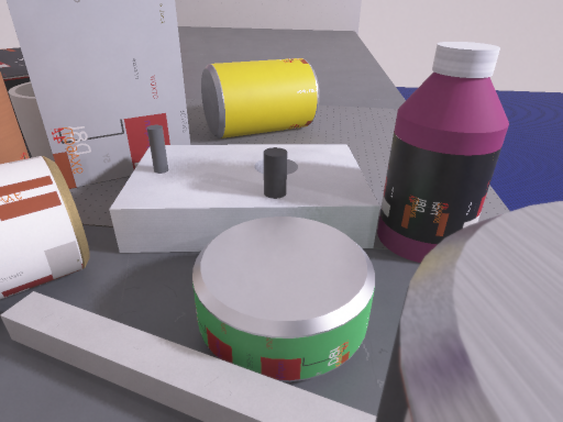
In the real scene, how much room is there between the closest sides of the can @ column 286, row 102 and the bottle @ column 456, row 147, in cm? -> about 17.2cm
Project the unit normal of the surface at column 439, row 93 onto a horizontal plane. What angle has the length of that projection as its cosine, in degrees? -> about 35 deg
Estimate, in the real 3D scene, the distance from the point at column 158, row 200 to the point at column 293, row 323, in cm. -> about 12.5cm
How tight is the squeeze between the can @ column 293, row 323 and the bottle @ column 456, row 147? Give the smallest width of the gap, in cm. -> about 4.5cm
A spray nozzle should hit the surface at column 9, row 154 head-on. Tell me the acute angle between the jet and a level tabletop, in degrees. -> about 0 deg
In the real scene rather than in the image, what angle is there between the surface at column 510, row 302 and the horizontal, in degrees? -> about 0 deg
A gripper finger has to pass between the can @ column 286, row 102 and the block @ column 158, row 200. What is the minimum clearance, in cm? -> about 7.2cm
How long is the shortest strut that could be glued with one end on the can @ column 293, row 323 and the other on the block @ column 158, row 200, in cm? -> about 1.1cm
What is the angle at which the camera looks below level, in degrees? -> about 31 deg
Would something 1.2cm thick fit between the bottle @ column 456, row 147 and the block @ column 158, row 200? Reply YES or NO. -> NO
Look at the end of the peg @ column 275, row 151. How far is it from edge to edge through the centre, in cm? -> about 1.4cm
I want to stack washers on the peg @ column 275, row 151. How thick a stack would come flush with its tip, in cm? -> about 2.8cm
